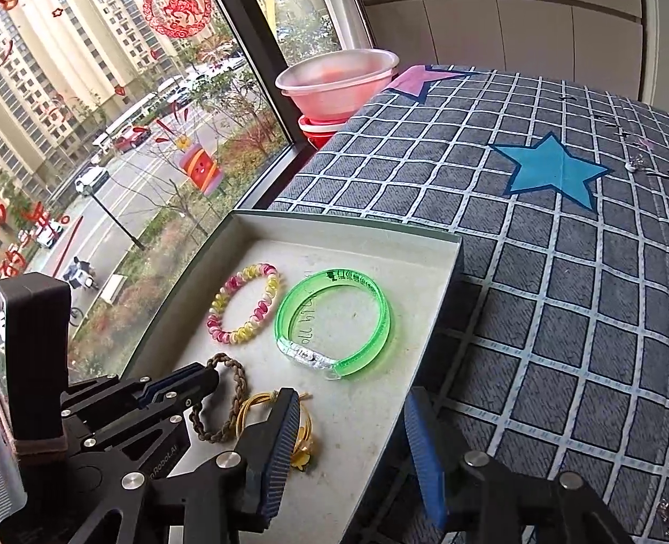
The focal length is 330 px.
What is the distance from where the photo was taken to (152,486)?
0.063m

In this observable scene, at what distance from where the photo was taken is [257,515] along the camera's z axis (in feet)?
0.192

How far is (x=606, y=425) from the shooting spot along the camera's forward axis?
0.398 feet

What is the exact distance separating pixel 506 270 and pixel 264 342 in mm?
179

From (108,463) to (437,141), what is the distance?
381 mm

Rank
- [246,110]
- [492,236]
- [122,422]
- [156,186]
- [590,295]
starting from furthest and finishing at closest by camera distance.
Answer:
1. [246,110]
2. [156,186]
3. [492,236]
4. [590,295]
5. [122,422]

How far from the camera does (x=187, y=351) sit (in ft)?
0.823

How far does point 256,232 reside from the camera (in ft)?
0.990

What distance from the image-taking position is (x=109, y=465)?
9.7 centimetres

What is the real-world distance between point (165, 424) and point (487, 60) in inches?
58.28

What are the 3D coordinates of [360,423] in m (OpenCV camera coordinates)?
(0.014, 0.086, 0.173)

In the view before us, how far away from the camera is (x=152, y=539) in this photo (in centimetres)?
4.9

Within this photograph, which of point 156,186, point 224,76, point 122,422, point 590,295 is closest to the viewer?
point 122,422

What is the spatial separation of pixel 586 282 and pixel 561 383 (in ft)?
0.257

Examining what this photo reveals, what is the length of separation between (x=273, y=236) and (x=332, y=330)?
117mm

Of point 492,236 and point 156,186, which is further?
point 156,186

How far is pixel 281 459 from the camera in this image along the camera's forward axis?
83 mm

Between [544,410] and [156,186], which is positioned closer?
[544,410]

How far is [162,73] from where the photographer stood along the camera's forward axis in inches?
29.51

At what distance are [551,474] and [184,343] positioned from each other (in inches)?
11.18

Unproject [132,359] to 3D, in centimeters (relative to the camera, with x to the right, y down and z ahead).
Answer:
(-16.6, 6.5, 22.4)

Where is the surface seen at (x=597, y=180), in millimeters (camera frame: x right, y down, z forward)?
(243, -96, 228)
